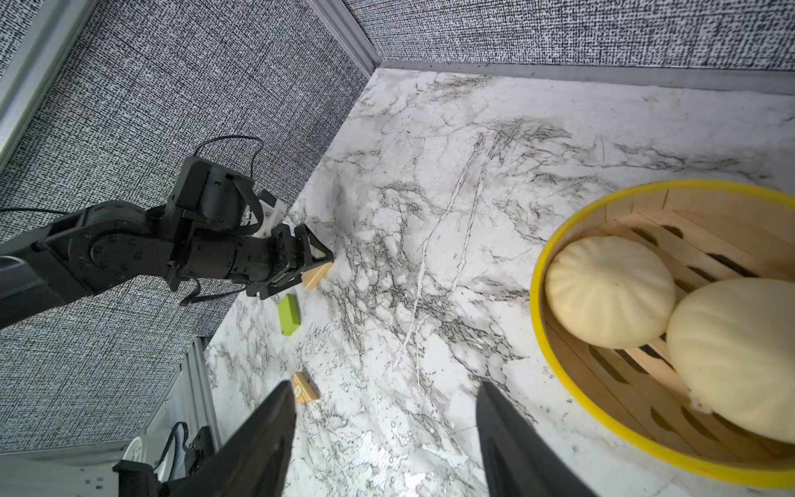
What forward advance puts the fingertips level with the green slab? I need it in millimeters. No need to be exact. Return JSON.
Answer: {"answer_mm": 315}
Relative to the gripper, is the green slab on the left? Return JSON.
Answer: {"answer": true}
